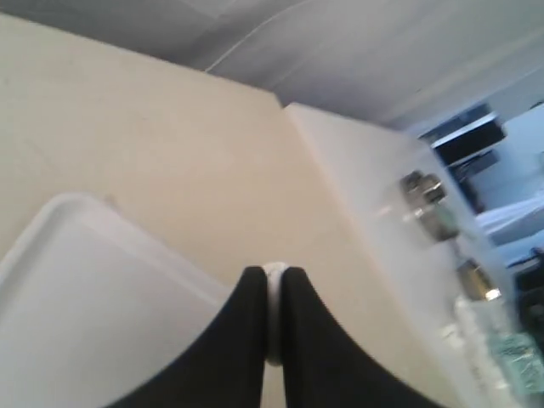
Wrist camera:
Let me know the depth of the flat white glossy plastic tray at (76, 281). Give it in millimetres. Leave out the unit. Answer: 274
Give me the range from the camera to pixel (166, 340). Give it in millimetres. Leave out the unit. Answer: 304
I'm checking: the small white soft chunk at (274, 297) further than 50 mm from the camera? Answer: Yes
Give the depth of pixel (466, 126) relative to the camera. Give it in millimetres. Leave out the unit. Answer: 4878
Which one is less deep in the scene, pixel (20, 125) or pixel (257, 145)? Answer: pixel (20, 125)
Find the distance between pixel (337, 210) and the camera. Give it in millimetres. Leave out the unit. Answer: 704
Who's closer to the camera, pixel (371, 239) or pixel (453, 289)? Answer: pixel (371, 239)
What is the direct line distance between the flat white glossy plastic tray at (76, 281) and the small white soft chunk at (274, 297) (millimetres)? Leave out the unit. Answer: 220
